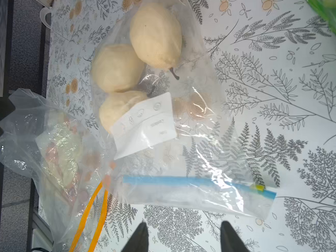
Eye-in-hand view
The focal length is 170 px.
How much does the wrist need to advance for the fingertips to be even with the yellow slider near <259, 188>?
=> Roughly 94 millimetres
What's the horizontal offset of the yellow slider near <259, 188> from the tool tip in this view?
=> Right 90 millimetres
